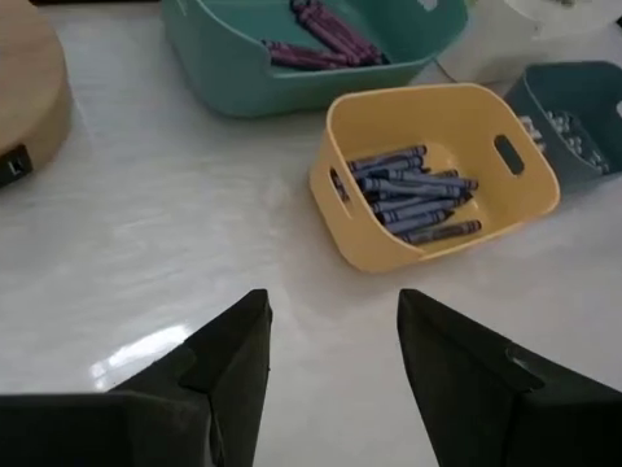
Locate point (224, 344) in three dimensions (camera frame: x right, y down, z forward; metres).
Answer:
(-0.015, 0.020, 0.074)

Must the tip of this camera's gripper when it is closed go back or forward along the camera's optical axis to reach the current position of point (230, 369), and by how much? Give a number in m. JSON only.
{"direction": "back", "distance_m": 0.044}

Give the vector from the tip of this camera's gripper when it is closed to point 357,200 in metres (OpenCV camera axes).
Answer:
(0.019, -0.038, 0.124)

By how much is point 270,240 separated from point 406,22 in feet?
0.75

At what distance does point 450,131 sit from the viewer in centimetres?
33.0

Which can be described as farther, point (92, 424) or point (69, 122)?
point (69, 122)

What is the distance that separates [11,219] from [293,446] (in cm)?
18.7

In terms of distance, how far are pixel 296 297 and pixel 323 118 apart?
0.15m

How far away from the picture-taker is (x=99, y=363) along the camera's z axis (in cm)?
19.8

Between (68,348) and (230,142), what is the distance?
160 millimetres

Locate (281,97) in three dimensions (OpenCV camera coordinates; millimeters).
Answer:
(-19, -89, 276)

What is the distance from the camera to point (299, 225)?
0.28m

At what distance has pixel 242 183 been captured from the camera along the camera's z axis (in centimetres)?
27.4

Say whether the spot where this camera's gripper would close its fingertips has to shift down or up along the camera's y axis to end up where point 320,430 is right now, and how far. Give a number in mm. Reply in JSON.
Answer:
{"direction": "down", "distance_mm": 86}

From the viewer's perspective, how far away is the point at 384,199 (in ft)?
0.98

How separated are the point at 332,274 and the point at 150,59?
0.20m

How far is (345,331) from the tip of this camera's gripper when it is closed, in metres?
0.15

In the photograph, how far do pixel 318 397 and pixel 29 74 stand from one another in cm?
23.1

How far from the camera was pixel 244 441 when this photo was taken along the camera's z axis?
78 millimetres

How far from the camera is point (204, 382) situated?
6.1 cm

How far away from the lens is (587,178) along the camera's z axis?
332 millimetres

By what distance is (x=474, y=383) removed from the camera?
0.07 meters

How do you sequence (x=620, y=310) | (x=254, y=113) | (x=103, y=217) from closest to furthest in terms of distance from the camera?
(x=103, y=217), (x=254, y=113), (x=620, y=310)

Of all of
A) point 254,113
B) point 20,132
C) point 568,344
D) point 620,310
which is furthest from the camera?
point 620,310

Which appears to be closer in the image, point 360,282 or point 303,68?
point 360,282

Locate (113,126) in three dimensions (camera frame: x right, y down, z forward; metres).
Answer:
(-0.123, -0.066, 0.256)
